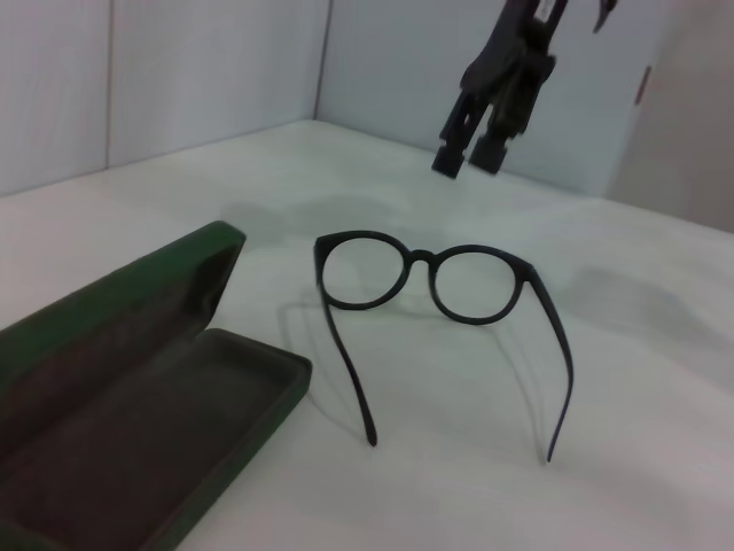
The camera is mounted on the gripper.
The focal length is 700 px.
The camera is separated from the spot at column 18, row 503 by 0.259 meters.
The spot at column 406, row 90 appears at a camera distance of 0.887 meters.
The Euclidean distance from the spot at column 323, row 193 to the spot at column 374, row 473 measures 0.389 meters.
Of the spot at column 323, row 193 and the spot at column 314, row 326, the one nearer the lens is the spot at column 314, row 326.
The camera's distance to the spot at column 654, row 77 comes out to 0.793 meters.
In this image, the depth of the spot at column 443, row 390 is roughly 0.394 meters.
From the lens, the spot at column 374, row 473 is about 0.321 meters away.
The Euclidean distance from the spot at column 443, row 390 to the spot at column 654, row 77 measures 0.569 meters.
